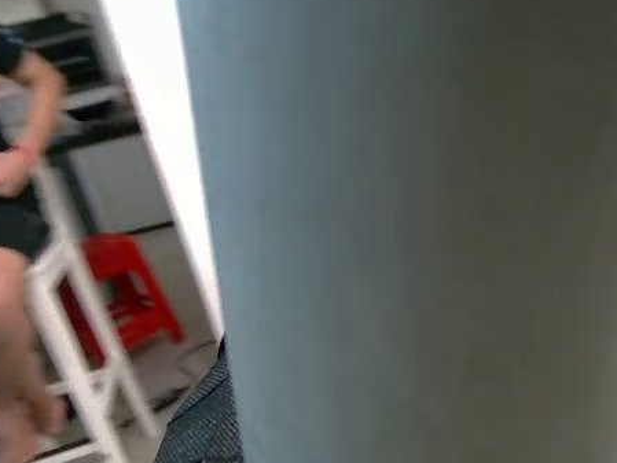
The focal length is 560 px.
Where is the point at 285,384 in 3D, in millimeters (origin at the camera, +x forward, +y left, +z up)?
(58, 2, -16)

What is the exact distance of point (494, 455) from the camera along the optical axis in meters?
0.052

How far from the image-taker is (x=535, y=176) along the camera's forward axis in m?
0.043

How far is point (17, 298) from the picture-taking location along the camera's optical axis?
999 mm

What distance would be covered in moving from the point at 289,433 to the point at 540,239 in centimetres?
3.3

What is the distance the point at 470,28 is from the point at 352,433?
3.9 cm

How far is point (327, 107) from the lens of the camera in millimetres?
46

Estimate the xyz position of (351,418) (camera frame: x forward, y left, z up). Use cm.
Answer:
(5.4, -0.4, -1.8)

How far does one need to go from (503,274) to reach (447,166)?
0.010m

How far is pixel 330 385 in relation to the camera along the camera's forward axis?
0.178ft

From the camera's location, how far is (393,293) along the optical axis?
49 millimetres

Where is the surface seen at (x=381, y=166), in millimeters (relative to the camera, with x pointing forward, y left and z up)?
(46, -6, 5)

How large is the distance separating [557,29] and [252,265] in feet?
0.114

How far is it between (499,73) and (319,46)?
0.047 feet

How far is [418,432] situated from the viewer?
0.052 meters

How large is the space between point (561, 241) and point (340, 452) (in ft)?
0.100

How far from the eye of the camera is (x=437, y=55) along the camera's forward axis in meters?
0.042

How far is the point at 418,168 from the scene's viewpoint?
0.045m
